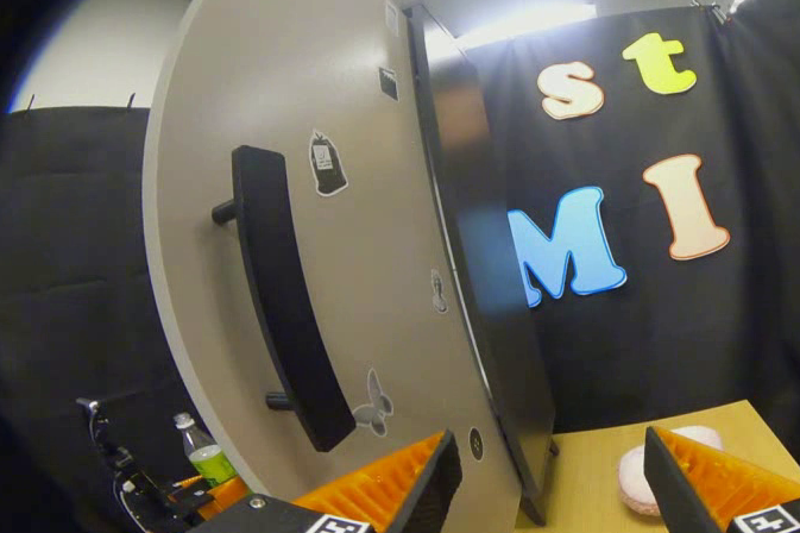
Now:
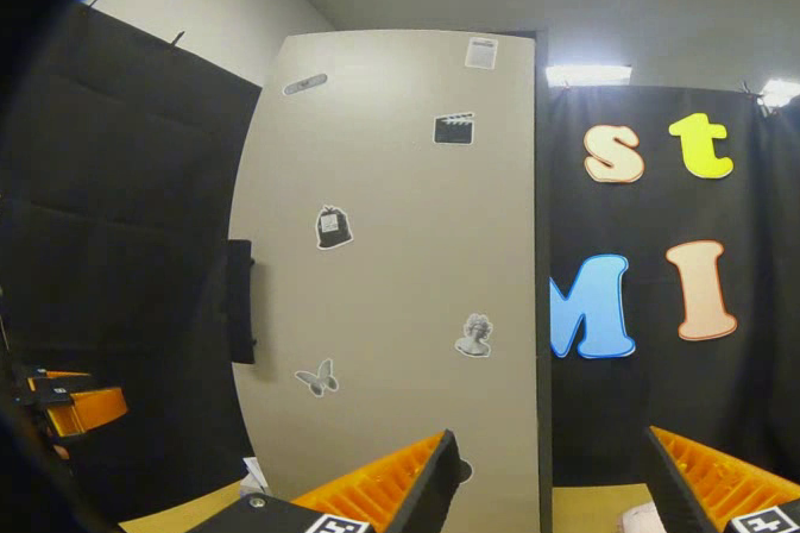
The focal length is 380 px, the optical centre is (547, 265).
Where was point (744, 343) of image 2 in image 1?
[742, 253]
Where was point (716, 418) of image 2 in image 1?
[728, 338]
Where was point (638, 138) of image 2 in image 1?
[592, 70]
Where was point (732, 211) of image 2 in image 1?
[704, 121]
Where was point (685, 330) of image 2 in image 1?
[676, 250]
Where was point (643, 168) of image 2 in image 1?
[603, 97]
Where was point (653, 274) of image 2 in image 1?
[632, 198]
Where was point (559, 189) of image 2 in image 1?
[521, 134]
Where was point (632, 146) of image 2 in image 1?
[588, 79]
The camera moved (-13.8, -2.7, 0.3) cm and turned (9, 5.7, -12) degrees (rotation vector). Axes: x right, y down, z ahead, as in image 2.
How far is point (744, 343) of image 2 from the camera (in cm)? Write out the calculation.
Same point in image 1: (742, 253)
Lens distortion: too large to triangulate
Depth by eye ≈ 89.5 cm
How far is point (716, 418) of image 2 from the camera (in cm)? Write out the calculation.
Same point in image 1: (728, 338)
Lens distortion: too large to triangulate
Depth by eye ≈ 85.1 cm
